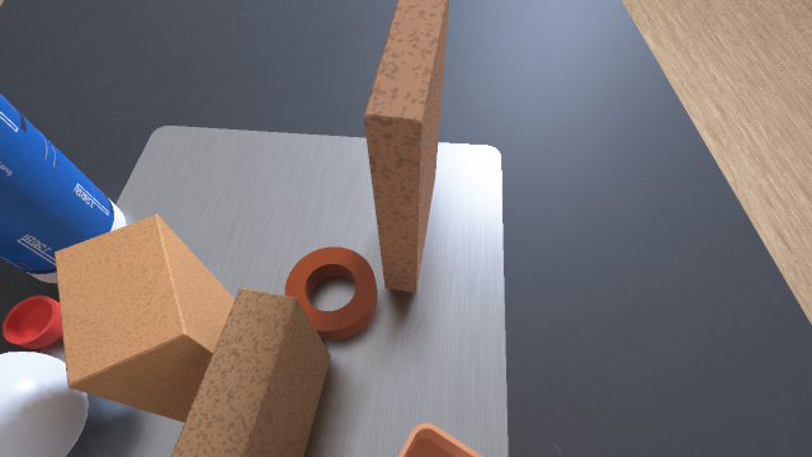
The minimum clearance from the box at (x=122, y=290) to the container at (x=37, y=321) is 66 millimetres.
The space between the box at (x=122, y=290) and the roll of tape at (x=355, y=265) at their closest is 31 millimetres.
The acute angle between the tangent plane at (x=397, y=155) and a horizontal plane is 90 degrees.
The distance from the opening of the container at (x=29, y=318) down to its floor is 9 millimetres.
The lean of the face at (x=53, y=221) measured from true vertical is 0 degrees.
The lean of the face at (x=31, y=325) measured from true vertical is 90 degrees.
